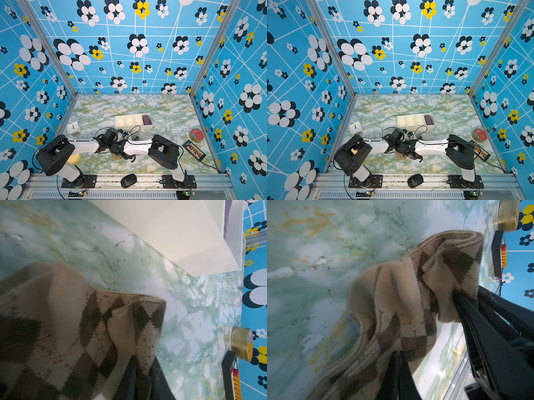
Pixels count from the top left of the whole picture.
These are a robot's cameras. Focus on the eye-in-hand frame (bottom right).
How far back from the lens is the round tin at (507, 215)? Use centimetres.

32 centimetres

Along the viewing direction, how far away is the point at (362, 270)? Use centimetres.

7 centimetres

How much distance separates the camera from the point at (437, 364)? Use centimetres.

17 centimetres

